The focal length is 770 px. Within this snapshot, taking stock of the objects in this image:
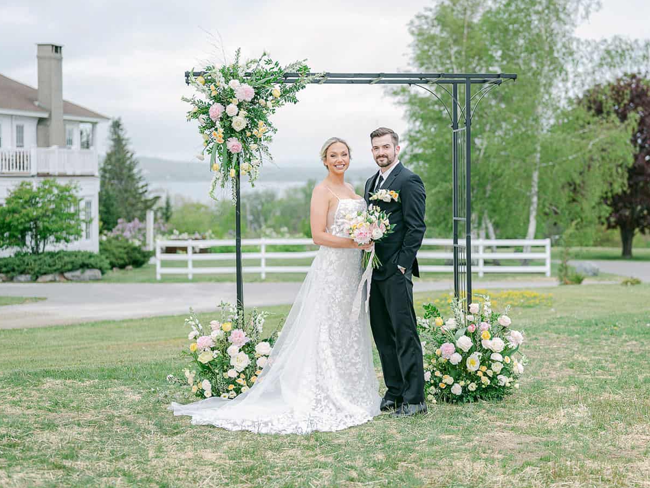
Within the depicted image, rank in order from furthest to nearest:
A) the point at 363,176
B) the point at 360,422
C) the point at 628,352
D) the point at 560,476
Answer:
the point at 363,176, the point at 628,352, the point at 360,422, the point at 560,476

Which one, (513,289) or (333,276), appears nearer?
(333,276)

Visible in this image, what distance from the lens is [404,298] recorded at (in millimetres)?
6161

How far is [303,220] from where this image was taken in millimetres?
38127

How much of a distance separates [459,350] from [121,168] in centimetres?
4400

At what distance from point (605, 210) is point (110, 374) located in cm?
2107

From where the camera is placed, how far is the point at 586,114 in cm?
2496

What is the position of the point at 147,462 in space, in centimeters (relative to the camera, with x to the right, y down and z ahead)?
(-114, 140, 503)

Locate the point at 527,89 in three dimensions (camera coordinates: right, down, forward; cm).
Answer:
(622, -472, 2338)

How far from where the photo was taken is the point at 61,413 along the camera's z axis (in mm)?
6461

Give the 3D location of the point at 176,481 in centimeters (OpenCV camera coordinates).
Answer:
(-88, 141, 464)

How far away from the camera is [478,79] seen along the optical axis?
23.3ft

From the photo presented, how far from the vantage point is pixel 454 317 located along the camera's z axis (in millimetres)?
6986

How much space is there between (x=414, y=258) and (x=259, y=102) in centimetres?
190

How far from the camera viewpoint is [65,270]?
70.9 feet

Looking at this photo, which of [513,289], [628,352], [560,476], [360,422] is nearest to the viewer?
[560,476]

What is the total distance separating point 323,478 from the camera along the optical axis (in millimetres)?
4663

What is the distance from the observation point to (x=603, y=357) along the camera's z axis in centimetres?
905

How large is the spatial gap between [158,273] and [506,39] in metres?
12.6

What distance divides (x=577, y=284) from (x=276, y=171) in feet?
44.2

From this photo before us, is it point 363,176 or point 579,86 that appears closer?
point 579,86

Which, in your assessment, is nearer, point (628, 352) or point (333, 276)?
point (333, 276)

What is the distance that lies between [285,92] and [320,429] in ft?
9.44
